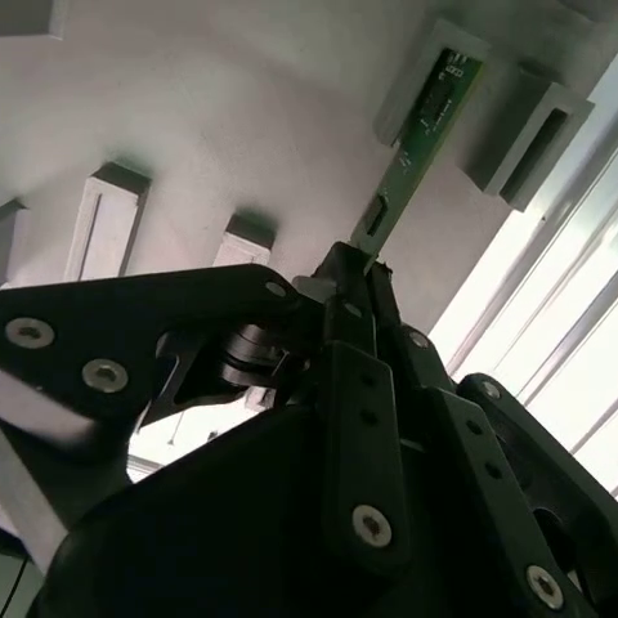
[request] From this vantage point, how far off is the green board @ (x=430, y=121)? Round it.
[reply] Close to 6 inches.
